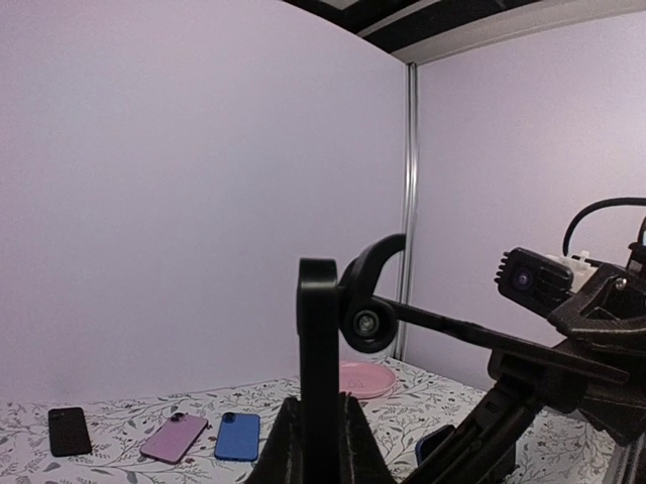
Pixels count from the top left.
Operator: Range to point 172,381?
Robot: Maybe 63.7 cm.
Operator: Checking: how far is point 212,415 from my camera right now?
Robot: Roughly 57.9 cm from the viewpoint.
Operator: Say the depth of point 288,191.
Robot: About 78.8 cm.
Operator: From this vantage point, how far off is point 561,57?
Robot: It's roughly 61.4 cm from the lens.
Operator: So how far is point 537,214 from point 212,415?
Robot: Somewhere around 82.6 cm.
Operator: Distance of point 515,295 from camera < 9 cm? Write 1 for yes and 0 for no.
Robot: 0
